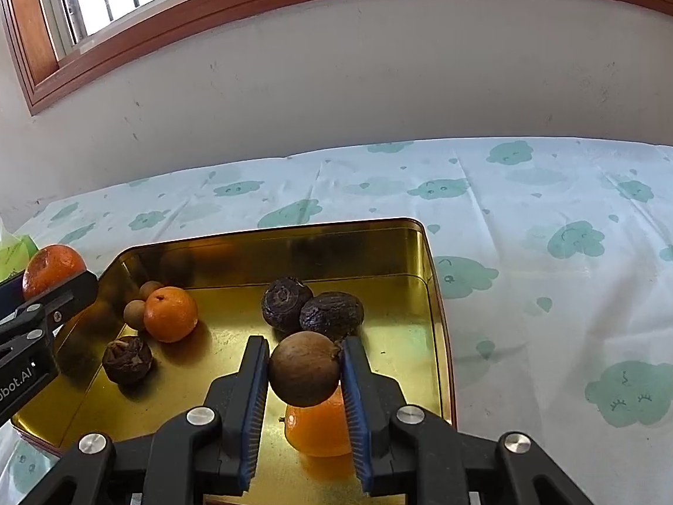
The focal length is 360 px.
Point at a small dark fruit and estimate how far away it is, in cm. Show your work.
Pixel: (335, 313)
Endpoints: (305, 304), (361, 324)
Apparent span = sqrt((361 - 305)^2 + (324 - 304)^2) = 59 px
Actual span: about 3.5 cm
Depth = focal length * actual span / apparent span = 360 * 3.5 / 59 = 21.4 cm
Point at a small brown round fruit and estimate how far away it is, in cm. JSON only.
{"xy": [303, 363], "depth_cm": 11.0}
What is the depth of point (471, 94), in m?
0.49
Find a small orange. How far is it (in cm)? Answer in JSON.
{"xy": [169, 318], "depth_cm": 23.7}
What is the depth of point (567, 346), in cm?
16.9
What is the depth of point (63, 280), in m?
0.15
